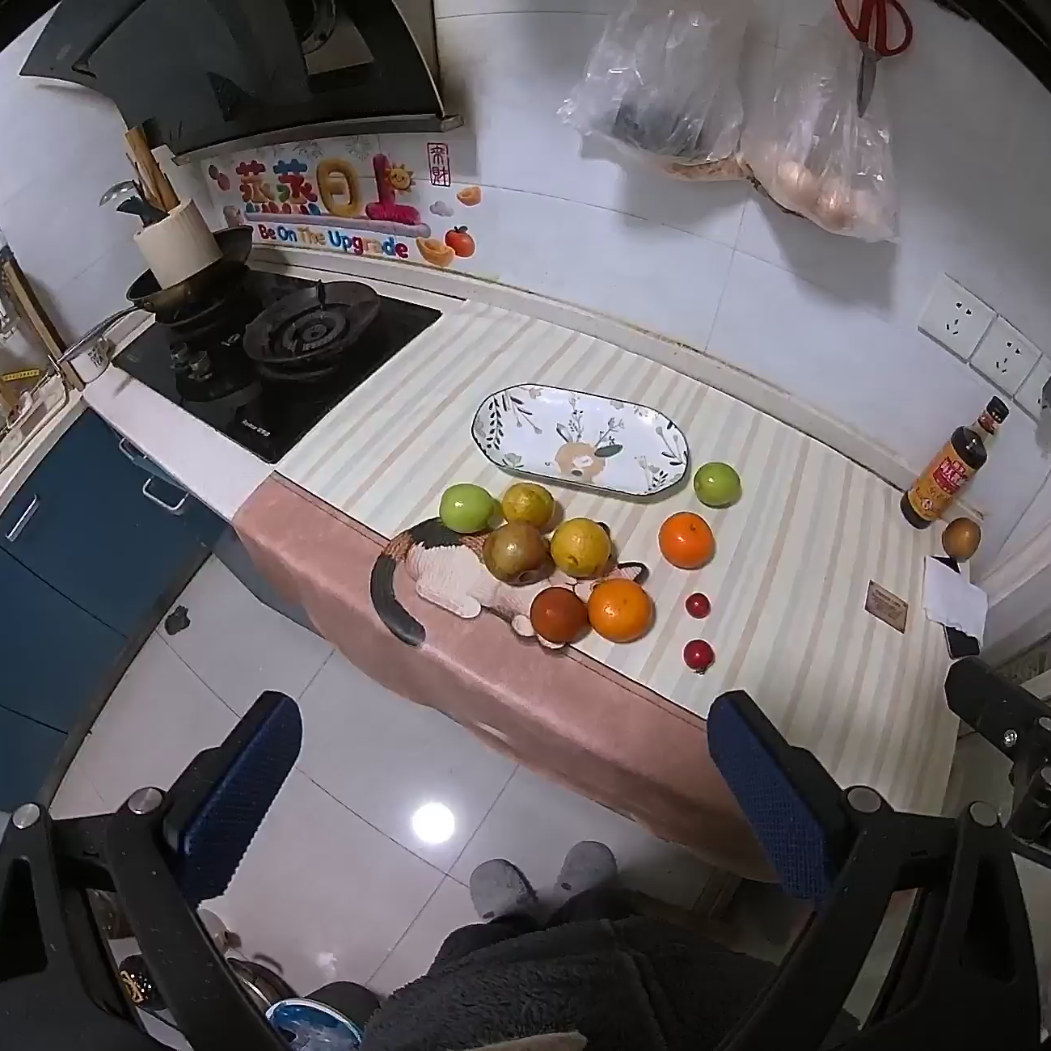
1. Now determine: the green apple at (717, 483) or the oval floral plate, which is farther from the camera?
the oval floral plate
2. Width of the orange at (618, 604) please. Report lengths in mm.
about 66 millimeters
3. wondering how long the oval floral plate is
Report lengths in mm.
about 283 millimeters
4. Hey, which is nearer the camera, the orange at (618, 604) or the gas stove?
the orange
